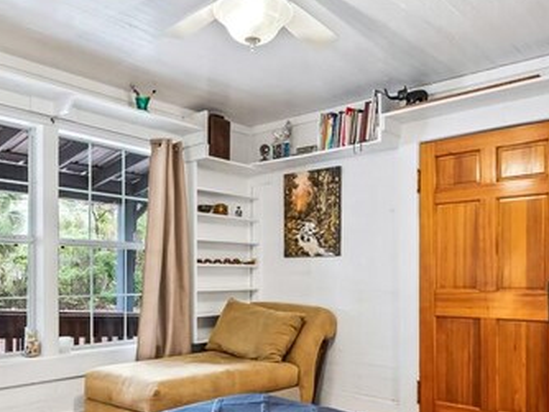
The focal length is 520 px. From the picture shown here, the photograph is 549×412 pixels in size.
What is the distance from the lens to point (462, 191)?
358 cm

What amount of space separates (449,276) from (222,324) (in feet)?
6.01

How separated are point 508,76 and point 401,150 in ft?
2.90

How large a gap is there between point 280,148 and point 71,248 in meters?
1.91

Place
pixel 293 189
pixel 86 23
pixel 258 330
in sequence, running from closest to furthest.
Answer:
pixel 86 23 < pixel 258 330 < pixel 293 189

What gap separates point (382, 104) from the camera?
3846 millimetres

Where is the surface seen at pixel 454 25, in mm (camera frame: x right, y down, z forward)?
(1029, -1013, 3004)

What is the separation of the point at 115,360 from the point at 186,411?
216 centimetres

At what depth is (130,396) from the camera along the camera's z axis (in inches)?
122

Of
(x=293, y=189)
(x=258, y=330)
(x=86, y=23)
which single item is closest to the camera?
(x=86, y=23)

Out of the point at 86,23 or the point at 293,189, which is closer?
the point at 86,23

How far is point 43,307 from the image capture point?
3609mm

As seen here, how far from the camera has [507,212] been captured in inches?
132

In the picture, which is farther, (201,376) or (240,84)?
(240,84)

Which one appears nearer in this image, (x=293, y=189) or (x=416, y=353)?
(x=416, y=353)

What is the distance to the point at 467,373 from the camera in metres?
3.38

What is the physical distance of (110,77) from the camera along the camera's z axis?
157 inches

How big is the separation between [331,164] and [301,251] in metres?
0.79

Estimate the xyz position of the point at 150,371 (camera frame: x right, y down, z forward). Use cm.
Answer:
(-79, 107, 330)

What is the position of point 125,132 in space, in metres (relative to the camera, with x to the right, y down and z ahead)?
(-1.13, -0.55, 4.21)

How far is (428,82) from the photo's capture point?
153 inches

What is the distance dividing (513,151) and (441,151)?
1.70 ft

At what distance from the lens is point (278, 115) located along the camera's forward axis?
4.77 m
